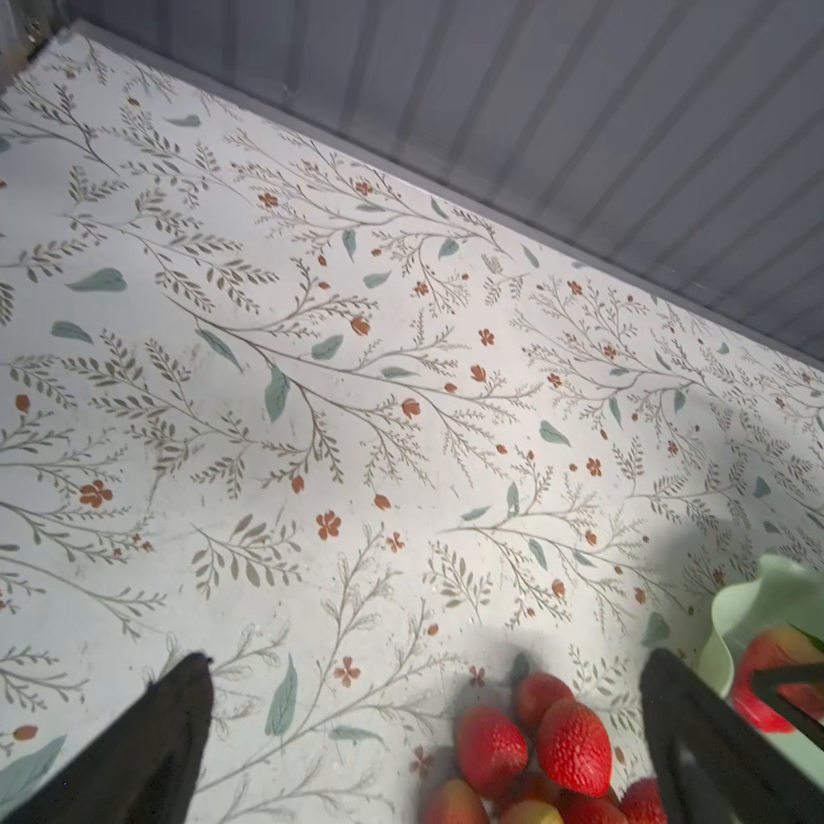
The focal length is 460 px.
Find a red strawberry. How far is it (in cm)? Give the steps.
Pixel: (573, 745)
Endpoints: (537, 741), (612, 752)
Size in the image = √((612 - 537)² + (752 - 741)²) = 76 px
Actual size ≈ 3.7 cm
Distance from the camera = focal length × actual size / size in the image = 460 × 3.7 / 76 = 22.4 cm
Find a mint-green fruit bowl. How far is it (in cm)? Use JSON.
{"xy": [793, 596], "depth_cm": 36.2}
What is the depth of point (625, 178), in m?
0.485
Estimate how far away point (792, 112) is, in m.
0.419
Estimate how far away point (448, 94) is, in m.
0.437
